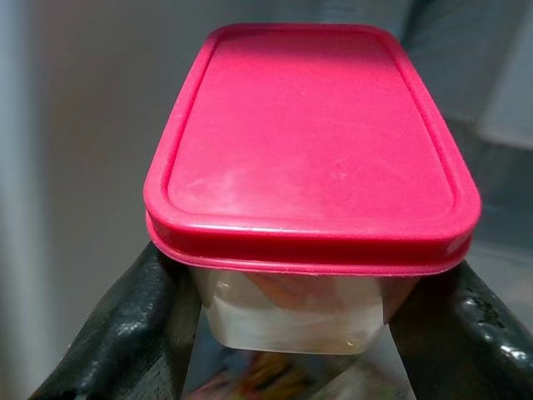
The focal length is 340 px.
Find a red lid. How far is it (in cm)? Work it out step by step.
Location: (308, 157)
Edges: (156, 150), (457, 150)
Size in the image = 457 - 156 = 301 px
True size ~ 6.3 cm
Depth = focal length * true size / size in the image = 340 * 6.3 / 301 = 7.1 cm
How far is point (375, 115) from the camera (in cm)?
8.0
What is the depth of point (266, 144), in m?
0.073
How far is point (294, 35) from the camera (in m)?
0.107
